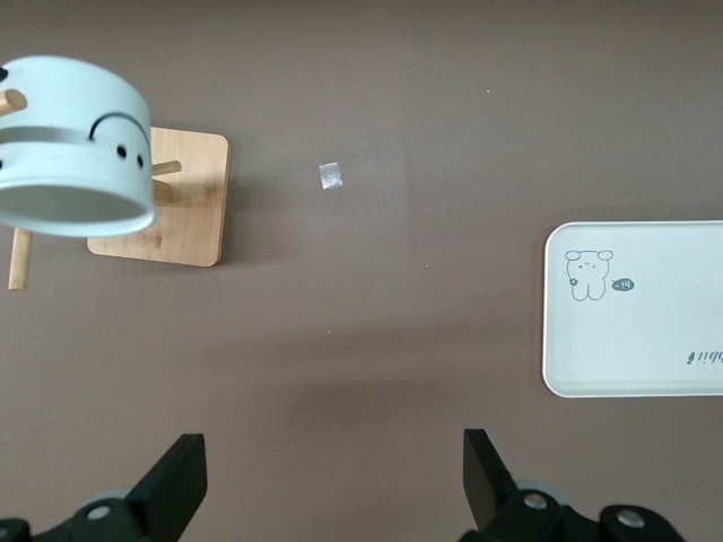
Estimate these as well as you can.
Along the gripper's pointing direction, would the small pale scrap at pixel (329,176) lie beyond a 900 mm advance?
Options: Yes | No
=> No
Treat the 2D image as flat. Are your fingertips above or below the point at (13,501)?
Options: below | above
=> above
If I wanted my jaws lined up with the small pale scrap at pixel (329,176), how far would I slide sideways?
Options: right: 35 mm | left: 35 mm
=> left: 35 mm
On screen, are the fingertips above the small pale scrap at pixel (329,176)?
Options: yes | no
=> no
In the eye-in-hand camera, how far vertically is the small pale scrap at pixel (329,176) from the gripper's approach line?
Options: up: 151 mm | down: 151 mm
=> up: 151 mm
